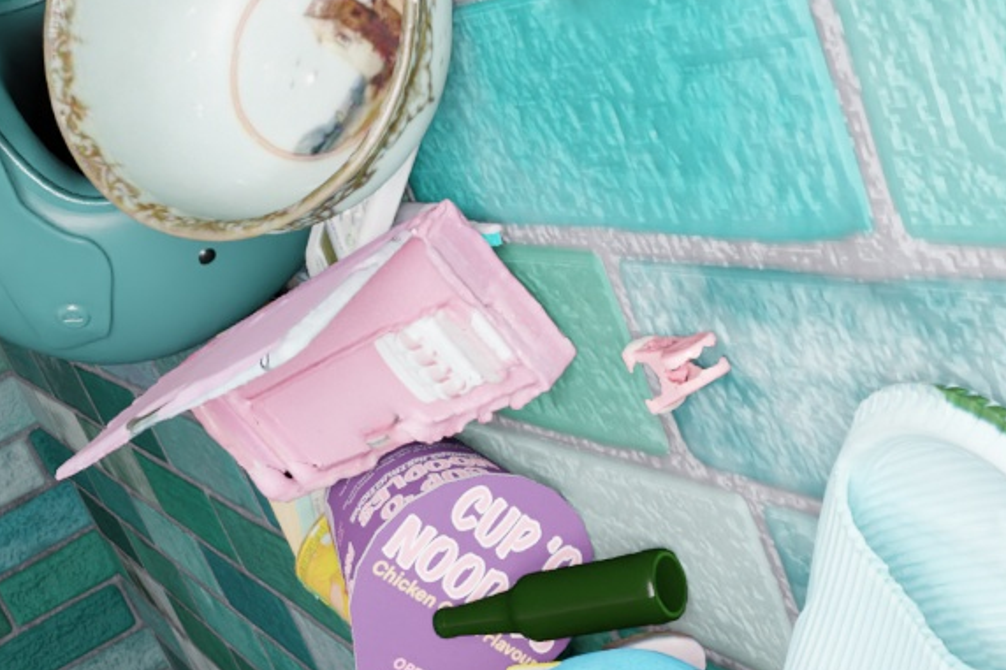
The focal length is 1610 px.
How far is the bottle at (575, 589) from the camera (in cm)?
71.3
